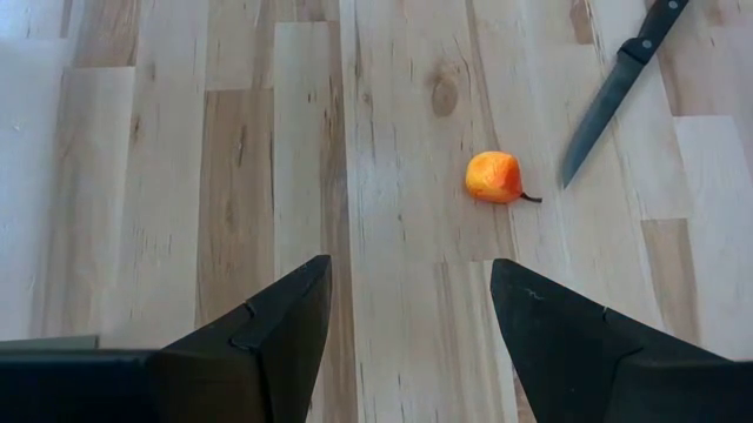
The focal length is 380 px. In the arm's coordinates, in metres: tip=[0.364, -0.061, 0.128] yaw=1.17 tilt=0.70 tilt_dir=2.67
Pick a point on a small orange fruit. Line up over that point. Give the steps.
Small orange fruit: at (492, 174)
Going straight down, the gripper lands at: (386, 317)
Error right in the image ≈ 0.058 m
Error up in the image ≈ 0.075 m
Image right, in the arm's axes = (cos(yaw), sin(yaw)) = (cos(1.17), sin(1.17)) = (0.390, 0.921)
Image up, in the arm's axes = (-sin(yaw), cos(yaw)) = (-0.921, 0.390)
Move = error right · image right + error up · image up = 0.058 · (0.390, 0.921) + 0.075 · (-0.921, 0.390) = (-0.046, 0.083) m
New position = tip + move = (0.364, -0.061) + (-0.046, 0.083) = (0.318, 0.022) m
Length of the move = √((-0.046)² + 0.083²) = 0.095 m
Lined up already (within 0.02 m)? 0.095 ≥ 0.02, so no
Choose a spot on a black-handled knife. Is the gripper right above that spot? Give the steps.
Black-handled knife: at (637, 52)
Going straight down, the gripper lands at: (386, 317)
Error right in the image ≈ 0.171 m
Error up in the image ≈ 0.171 m
Image right, in the arm's axes = (cos(yaw), sin(yaw)) = (cos(1.17), sin(1.17)) = (0.390, 0.921)
Image up, in the arm's axes = (-sin(yaw), cos(yaw)) = (-0.921, 0.390)
Move = error right · image right + error up · image up = 0.171 · (0.390, 0.921) + 0.171 · (-0.921, 0.390) = (-0.091, 0.224) m
New position = tip + move = (0.364, -0.061) + (-0.091, 0.224) = (0.273, 0.163) m
Length of the move = √((-0.091)² + 0.224²) = 0.242 m
Lined up (within 0.02 m)? 0.242 ≥ 0.02, so no
